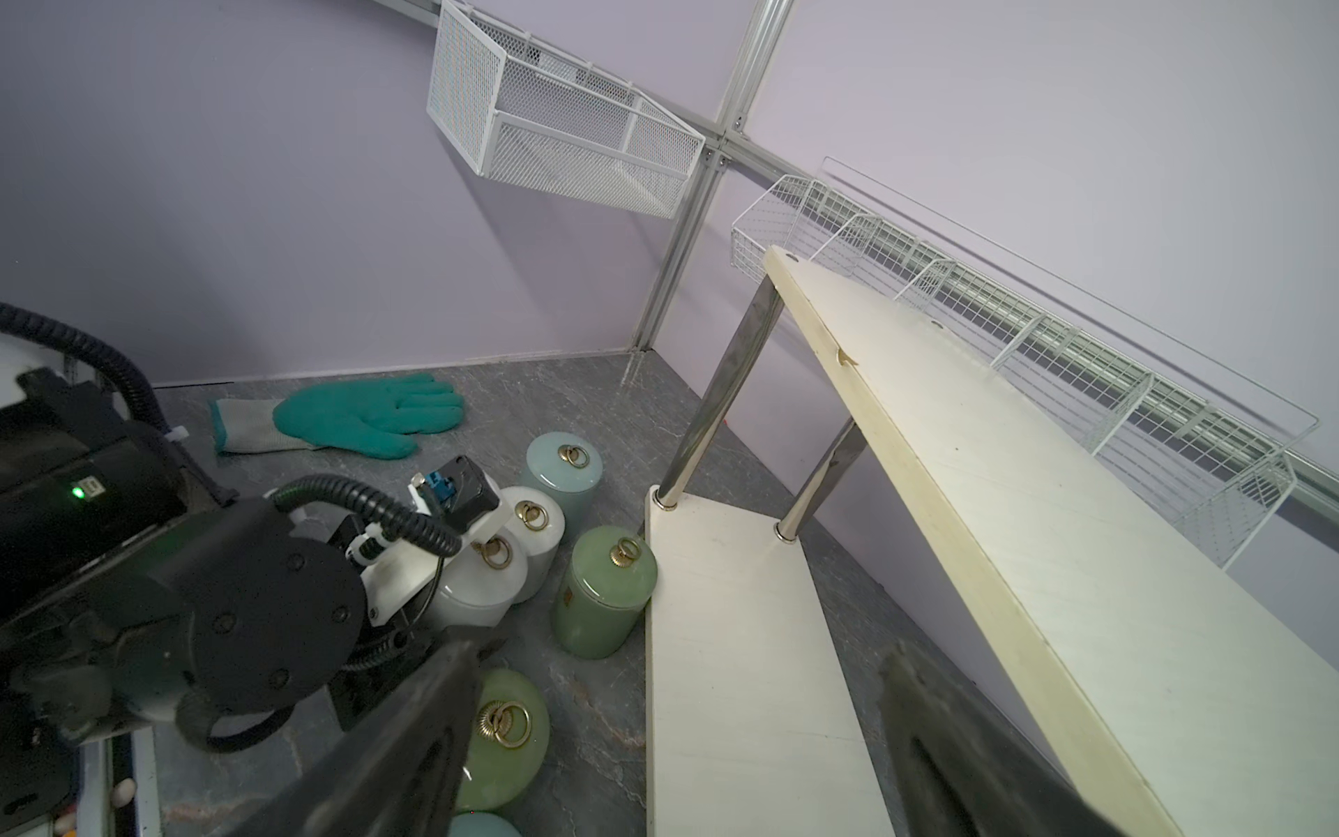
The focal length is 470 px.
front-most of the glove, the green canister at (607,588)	the green canister
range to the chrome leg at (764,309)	413 mm
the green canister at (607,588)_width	72 mm
